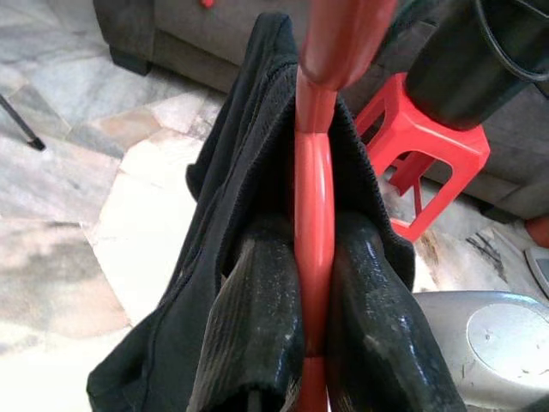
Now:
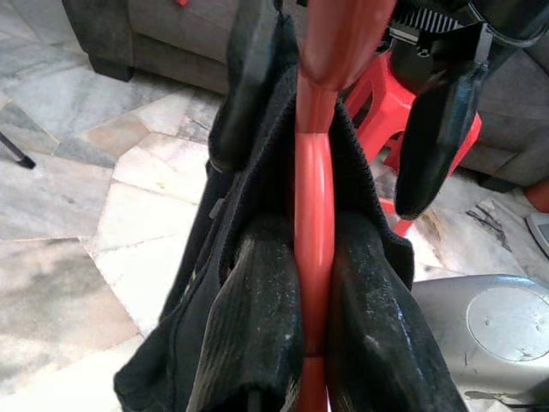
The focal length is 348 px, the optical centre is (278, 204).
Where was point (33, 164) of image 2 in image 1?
[43, 146]
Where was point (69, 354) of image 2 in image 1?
[57, 338]
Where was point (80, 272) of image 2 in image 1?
[77, 258]
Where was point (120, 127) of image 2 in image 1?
[132, 119]
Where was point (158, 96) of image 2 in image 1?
[173, 93]
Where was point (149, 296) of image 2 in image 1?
[143, 289]
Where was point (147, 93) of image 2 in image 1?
[163, 90]
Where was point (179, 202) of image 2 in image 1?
[183, 200]
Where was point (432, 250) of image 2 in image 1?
[430, 273]
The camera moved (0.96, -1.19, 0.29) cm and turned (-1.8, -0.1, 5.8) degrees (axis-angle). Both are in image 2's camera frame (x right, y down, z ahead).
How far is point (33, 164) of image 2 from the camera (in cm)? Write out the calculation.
Match in image 1: (43, 146)
Lens distortion: small
With the camera's turn undone = (43, 146) rotated by (1.8, 0.1, -5.8) degrees = (38, 159)
Disparity in x = 38 - 33 = 5 px, too small to triangulate
Depth by eye ~ 93.7 cm
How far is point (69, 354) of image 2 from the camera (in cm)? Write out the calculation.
Match in image 1: (57, 338)
Lens distortion: small
With the camera's turn undone = (57, 338) rotated by (1.8, 0.1, -5.8) degrees = (75, 347)
Disparity in y = 347 - 354 = -7 px, too small to triangulate
Depth by eye ~ 70.8 cm
